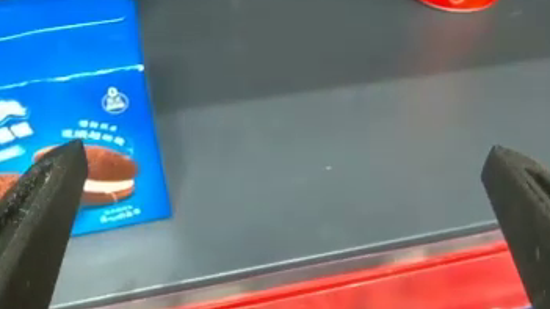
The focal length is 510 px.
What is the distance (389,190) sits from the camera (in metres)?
0.266

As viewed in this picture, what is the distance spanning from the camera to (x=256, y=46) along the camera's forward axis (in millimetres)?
363

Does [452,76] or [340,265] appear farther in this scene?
[452,76]

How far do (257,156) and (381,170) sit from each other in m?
0.067

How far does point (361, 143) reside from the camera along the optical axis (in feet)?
0.957

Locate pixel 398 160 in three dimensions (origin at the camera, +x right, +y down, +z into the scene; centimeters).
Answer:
(6.6, 0.4, 28.2)

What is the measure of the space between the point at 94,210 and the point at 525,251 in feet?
0.606

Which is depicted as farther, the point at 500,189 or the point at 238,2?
the point at 238,2

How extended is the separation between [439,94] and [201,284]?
0.635 feet

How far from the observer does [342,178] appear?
0.272 meters

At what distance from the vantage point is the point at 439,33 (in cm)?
37.8

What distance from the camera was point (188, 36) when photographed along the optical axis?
370 mm

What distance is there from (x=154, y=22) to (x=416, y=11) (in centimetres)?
19.6

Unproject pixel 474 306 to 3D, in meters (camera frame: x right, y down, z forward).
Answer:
(0.097, 0.074, 0.251)

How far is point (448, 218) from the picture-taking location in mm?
253

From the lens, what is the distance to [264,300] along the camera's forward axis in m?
0.222

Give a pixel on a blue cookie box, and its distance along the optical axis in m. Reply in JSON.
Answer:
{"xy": [2, 121], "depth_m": 0.191}
